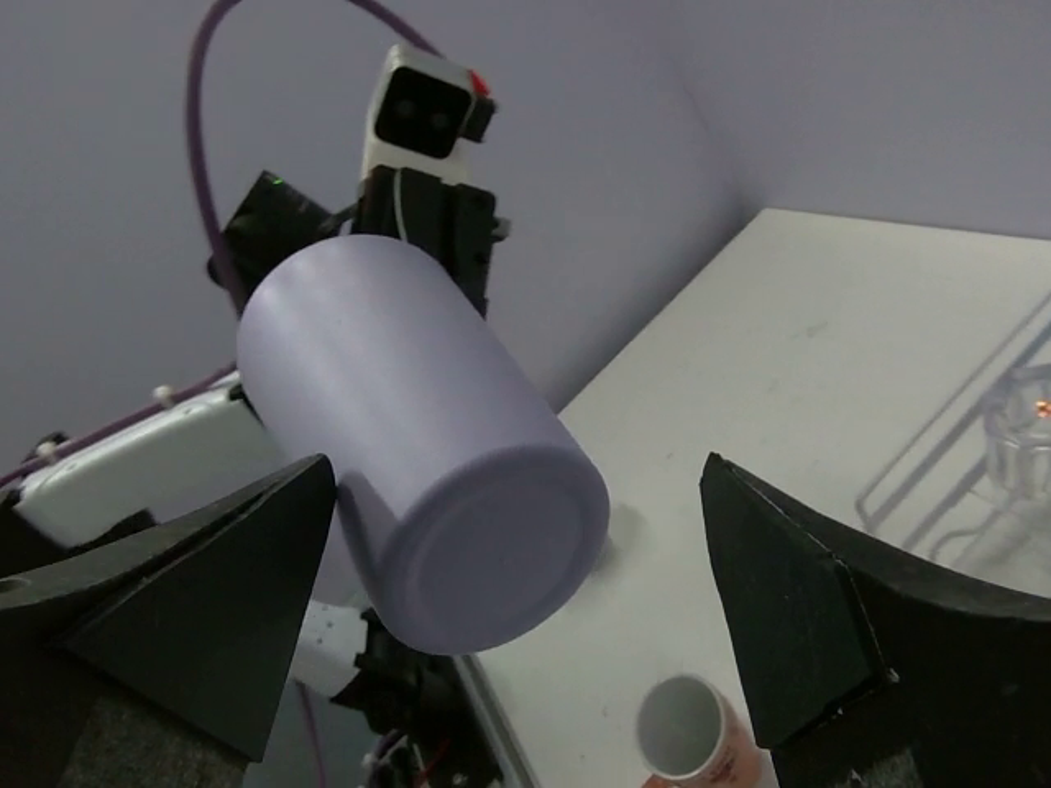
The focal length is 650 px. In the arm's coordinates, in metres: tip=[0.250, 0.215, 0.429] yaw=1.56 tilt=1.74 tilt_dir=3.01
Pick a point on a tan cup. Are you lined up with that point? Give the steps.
Tan cup: at (695, 742)
Spot straight below the gripper: (515, 470)
Offset right in the picture ≈ -0.126 m, after correcting for the viewing angle (in raw pixels, the point is right of the landing spot)
Offset up in the picture ≈ 0.106 m, after correcting for the viewing angle (in raw pixels, the point is below the landing spot)
Picture right, in the arm's axes = (cos(yaw), sin(yaw)) = (cos(1.56), sin(1.56)) = (0.011, 1.000)
Picture up, in the arm's axes = (-sin(yaw), cos(yaw)) = (-1.000, 0.011)
Move = offset right · picture right + offset up · picture up = -0.126 · (0.011, 1.000) + 0.106 · (-1.000, 0.011) = (-0.107, -0.125) m
Goal = tip + move = (0.250, 0.215) + (-0.107, -0.125) = (0.143, 0.090) m
Distance to move = √((-0.107)² + (-0.125)²) = 0.165 m
Lined up (within 0.02 m)? 0.165 ≥ 0.02, so no
